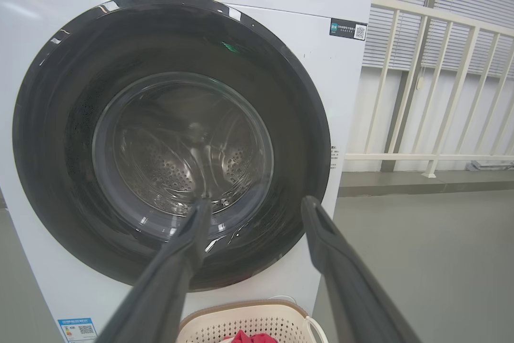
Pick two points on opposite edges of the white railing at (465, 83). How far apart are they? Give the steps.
True span ≈ 88.4 cm
Endpoints: (452, 160), (476, 20)
Span in pixels = sqrt((476 - 452)^2 + (160 - 20)^2) = 142 px
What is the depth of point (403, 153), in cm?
162.0
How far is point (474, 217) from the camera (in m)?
1.19
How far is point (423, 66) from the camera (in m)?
1.36
